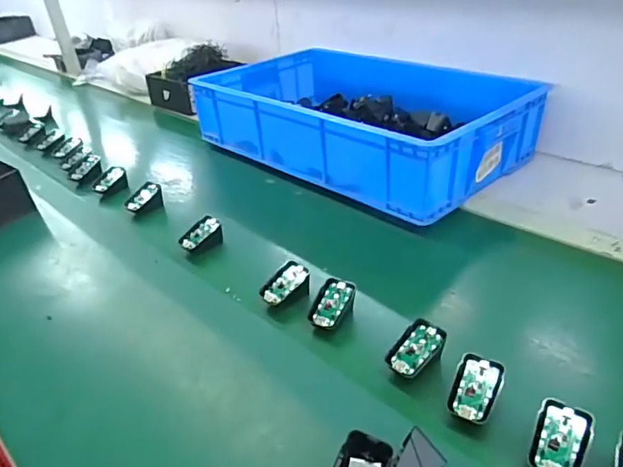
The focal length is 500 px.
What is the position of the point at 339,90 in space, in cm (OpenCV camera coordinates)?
(7.5, -37.8, 132.1)

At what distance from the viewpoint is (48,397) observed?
1.906 ft

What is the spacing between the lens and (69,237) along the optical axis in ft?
2.918

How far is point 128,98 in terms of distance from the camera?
1587 millimetres

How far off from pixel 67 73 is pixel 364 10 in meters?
1.268

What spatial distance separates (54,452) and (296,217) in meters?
0.557

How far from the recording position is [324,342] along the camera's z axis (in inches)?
24.24

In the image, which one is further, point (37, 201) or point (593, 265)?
point (37, 201)

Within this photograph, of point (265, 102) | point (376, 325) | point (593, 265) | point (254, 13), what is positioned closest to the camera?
point (376, 325)

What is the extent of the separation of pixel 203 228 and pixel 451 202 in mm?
402

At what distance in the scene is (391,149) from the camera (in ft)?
2.526

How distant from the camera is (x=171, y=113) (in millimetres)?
1428

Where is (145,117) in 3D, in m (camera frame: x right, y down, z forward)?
(-0.519, -0.363, 1.572)

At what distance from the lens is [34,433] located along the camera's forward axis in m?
0.541

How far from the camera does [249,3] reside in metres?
1.502

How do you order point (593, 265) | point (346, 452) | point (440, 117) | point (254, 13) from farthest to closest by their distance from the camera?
point (254, 13)
point (440, 117)
point (593, 265)
point (346, 452)

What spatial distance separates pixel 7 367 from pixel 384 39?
0.943m

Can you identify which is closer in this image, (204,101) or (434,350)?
(434,350)

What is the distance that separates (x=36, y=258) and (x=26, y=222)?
0.130m

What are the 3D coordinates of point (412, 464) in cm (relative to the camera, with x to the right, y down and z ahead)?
(8.6, 19.6, 42.6)

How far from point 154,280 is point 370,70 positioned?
794mm

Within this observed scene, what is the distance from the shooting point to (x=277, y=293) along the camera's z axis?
66.8 cm

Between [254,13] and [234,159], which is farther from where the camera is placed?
[254,13]
